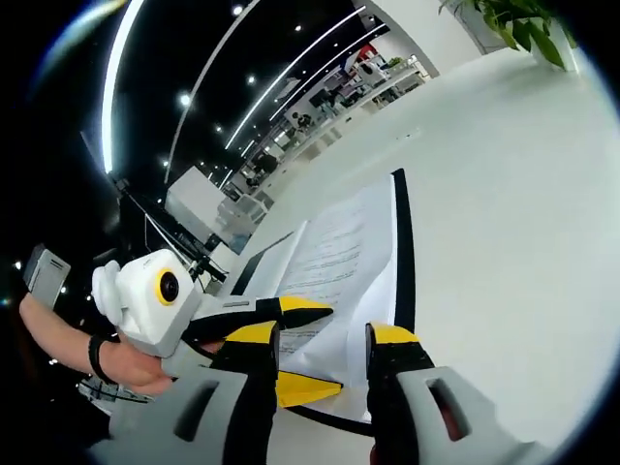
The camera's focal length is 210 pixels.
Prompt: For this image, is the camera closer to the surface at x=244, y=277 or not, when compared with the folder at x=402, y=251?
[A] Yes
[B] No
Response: B

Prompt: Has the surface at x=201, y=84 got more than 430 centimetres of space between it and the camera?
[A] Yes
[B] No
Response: B

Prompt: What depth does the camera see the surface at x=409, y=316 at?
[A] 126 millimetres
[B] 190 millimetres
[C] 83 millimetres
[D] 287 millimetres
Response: A

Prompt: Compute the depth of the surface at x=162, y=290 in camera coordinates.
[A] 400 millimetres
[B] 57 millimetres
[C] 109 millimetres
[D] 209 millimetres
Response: C

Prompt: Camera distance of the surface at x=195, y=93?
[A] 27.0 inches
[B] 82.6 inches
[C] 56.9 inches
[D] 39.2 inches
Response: B

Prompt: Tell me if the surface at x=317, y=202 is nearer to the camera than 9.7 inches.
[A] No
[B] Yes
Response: A

